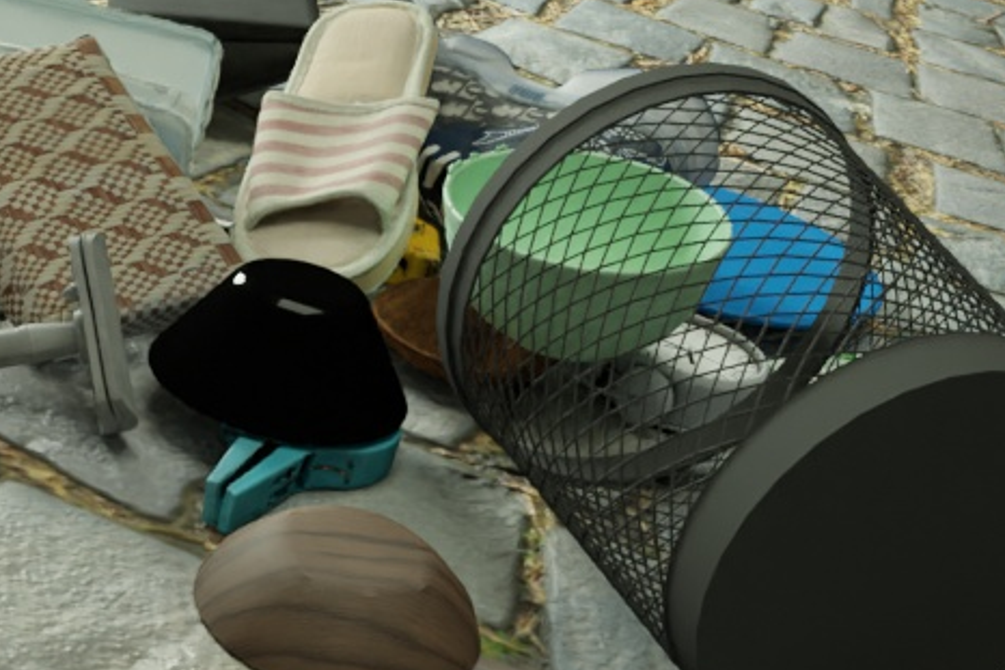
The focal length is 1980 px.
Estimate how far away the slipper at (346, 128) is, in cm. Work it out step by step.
Edges: (381, 0), (315, 265)
Physical span across the view ≈ 15.6 cm
Span in pixels = √((381 − 315)² + (265 − 0)²) = 273 px
Depth = focal length × physical span ÷ span in pixels = 1980 × 15.6 ÷ 273 = 113.1 cm
